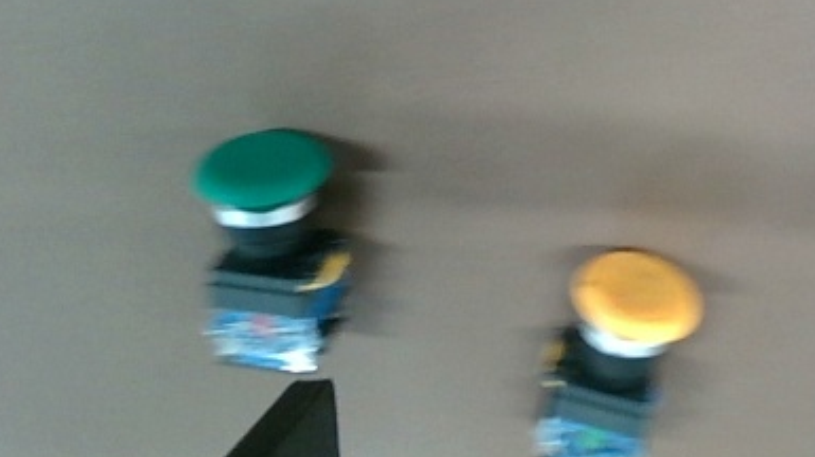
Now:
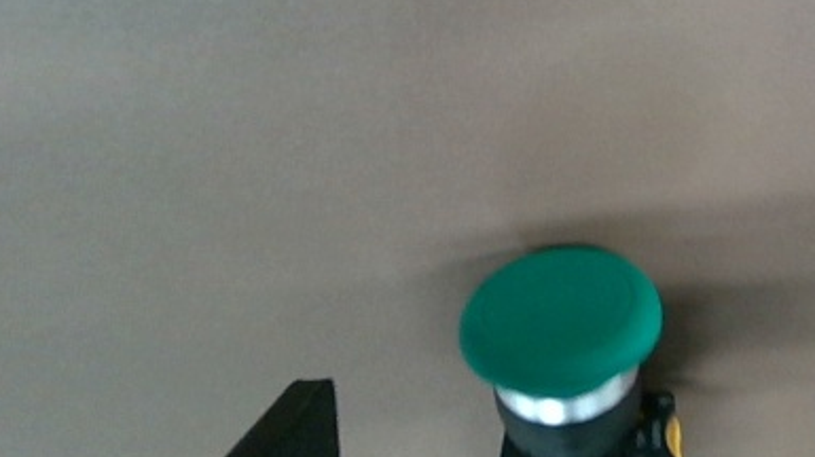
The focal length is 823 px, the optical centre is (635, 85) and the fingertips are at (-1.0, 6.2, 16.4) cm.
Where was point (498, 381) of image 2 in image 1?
[211, 200]
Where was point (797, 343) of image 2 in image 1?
[430, 222]
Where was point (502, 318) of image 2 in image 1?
[225, 165]
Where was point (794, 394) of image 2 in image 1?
[429, 258]
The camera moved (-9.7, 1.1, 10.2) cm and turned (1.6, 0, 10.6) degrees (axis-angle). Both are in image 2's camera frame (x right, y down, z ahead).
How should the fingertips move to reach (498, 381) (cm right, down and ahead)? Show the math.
In image 1: (211, 200)
Lens distortion: small
With the camera's turn undone = (211, 200) rotated by (-1.6, 0, -10.6) degrees = (239, 300)
Disparity in x = 239 − 498 = -259 px
Pixels from centre = 239 − 635 = -396 px
Depth = (focal length × move right − pixels from centre × move ahead) / disparity = (823 × (-9.7) − (-396) × 10.2) / (-259) = (-7983.1 − (-4039.2)) / (-259) = -3943.9 / (-259) = 15.2 cm
Right of the camera = (x − centre x) × depth / focal length = (498 − 635) × 15.2 / 823 = -2.5 cm
Down from the camera = (y − centre y) × depth / focal length = (381 − 85) × 15.2 / 823 = 5.5 cm
Offset = (right, down, depth) − fingertips = (-2.5, 5.5, 15.2) − (-1.0, 6.2, 16.4) = (-1.5, -0.7, -1.2) cm
Would closing now pinch that exact spot? yes
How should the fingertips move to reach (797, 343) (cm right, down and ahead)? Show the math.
In image 1: (430, 222)
Lens distortion: small
With the camera's turn undone = (430, 222) rotated by (-1.6, 0, -10.6) degrees = (460, 281)
Disparity in x = 460 − 797 = -337 px
Pixels from centre = 460 − 635 = -175 px
Depth = (focal length × move right − pixels from centre × move ahead) / disparity = (823 × (-9.7) − (-175) × 10.2) / (-337) = (-7983.1 − (-1785)) / (-337) = -6198.1 / (-337) = 18.4 cm
Right of the camera = (x − centre x) × depth / focal length = (797 − 635) × 18.4 / 823 = 3.6 cm
Down from the camera = (y − centre y) × depth / focal length = (343 − 85) × 18.4 / 823 = 5.8 cm
Offset = (right, down, depth) − fingertips = (3.6, 5.8, 18.4) − (-1.0, 6.2, 16.4) = (4.6, -0.4, 2.0) cm
Would closing now pinch that exact spot? no
